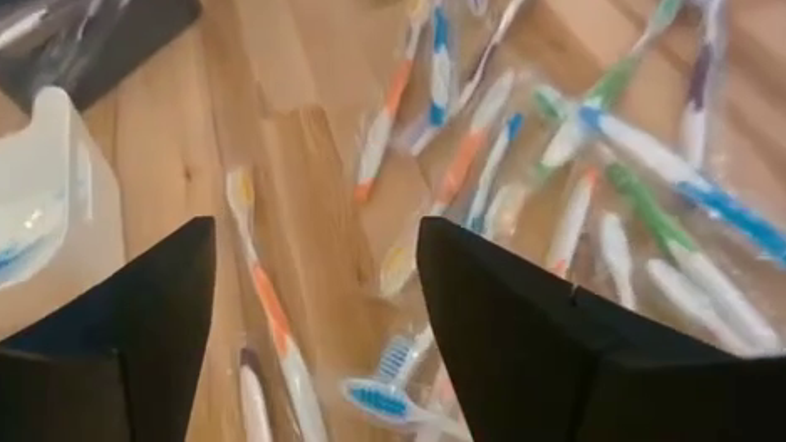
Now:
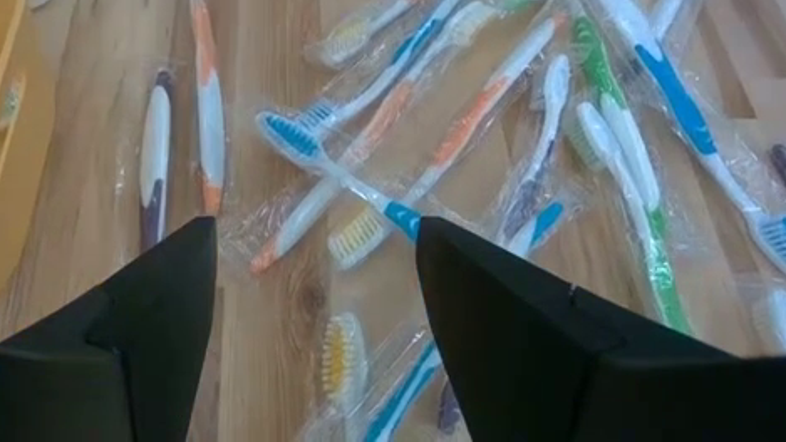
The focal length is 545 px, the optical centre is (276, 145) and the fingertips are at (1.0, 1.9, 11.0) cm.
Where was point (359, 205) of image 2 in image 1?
out of view
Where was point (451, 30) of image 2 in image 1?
[493, 223]
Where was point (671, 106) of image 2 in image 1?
[745, 233]
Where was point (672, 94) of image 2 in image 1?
[740, 221]
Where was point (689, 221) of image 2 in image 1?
out of view
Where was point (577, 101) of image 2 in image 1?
[642, 260]
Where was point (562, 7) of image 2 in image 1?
[589, 163]
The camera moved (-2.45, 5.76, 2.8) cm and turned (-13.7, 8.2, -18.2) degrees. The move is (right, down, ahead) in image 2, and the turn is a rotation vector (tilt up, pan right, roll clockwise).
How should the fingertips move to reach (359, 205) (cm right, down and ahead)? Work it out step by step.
Match in image 1: out of view, so can't triangulate
Depth by eye: about 22.5 cm
Right of the camera = (x - centre x) * depth / focal length = (359 - 276) * 22.5 / 545 = 3.4 cm
Down from the camera = (y - centre y) * depth / focal length = (205 - 145) * 22.5 / 545 = 2.5 cm
From the fingertips = (right, down, depth) - fingertips = (3.4, 2.5, 22.5) - (1.0, 1.9, 11.0) = (2.4, 0.6, 11.5) cm
Between the fingers? no
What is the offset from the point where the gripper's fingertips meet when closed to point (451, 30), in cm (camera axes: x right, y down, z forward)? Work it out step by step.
Match in image 1: (493, 223)
Lens distortion: small
Without the rotation = (493, 223) rotated by (13.7, -8.2, 18.2) degrees = (392, 142)
Disparity in y = 142 - 30 = 112 px
Pixels from centre = 142 - 145 = -3 px
Depth = (focal length * move down - pixels from centre * move ahead) / disparity = (545 * 5.76 - (-3) * 2.8) / 112 = (3139.2 - (-8.4)) / 112 = 3147.6 / 112 = 28.1 cm
Right of the camera = (x - centre x) * depth / focal length = (451 - 276) * 28.1 / 545 = 9.0 cm
Down from the camera = (y - centre y) * depth / focal length = (30 - 145) * 28.1 / 545 = -5.9 cm
From the fingertips = (right, down, depth) - fingertips = (9.0, -5.9, 28.1) - (1.0, 1.9, 11.0) = (8.0, -7.8, 17.1) cm
Between the fingers? no
